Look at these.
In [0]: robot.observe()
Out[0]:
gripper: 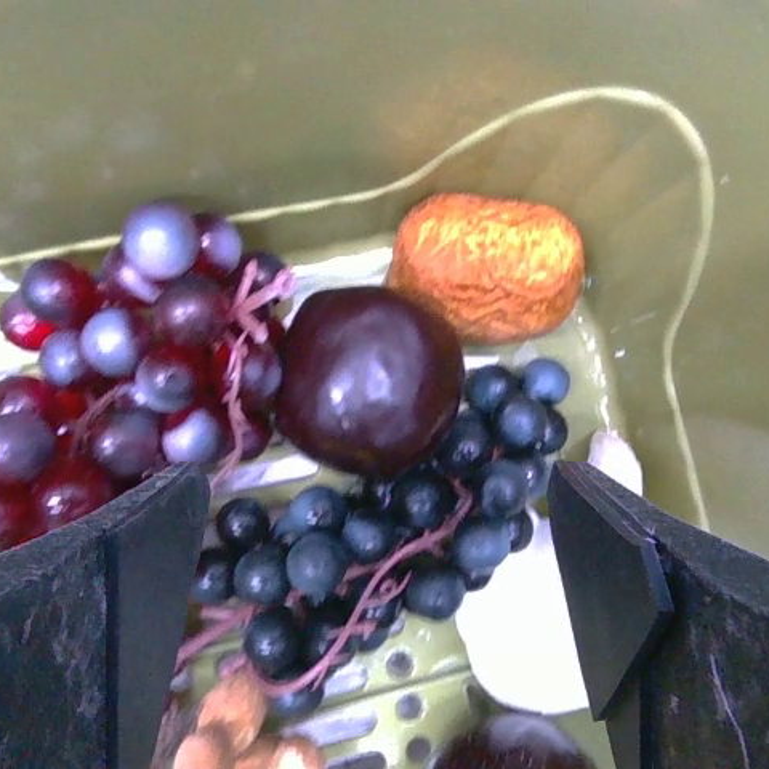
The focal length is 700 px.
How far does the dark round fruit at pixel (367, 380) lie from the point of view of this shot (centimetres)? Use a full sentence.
The estimated depth of the dark round fruit at pixel (367, 380) from the camera is 20.1 centimeters.
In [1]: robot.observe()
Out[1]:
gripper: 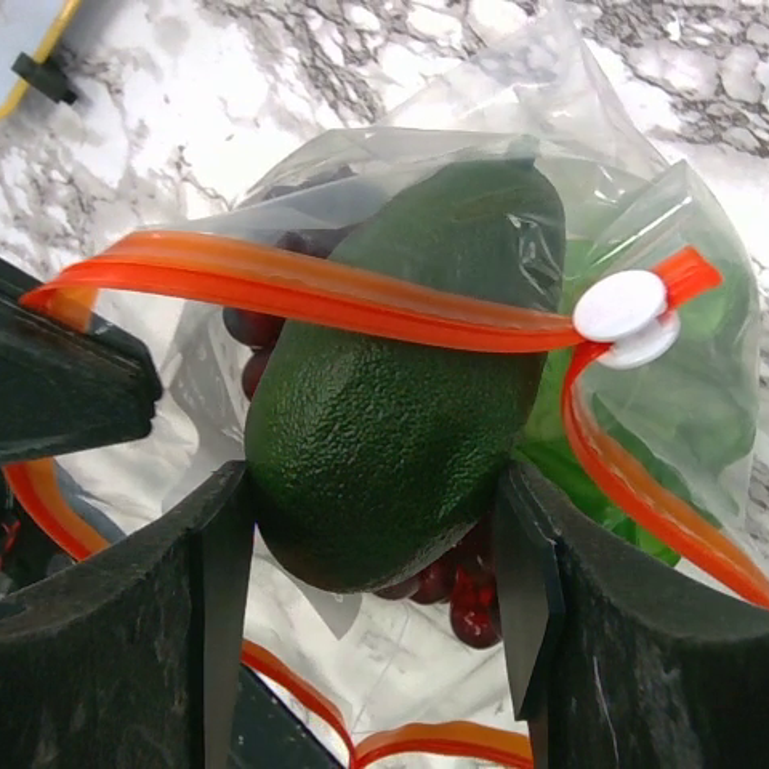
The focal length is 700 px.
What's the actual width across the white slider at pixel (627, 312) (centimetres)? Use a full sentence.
The span of the white slider at pixel (627, 312) from edge to edge is 1.4 centimeters.
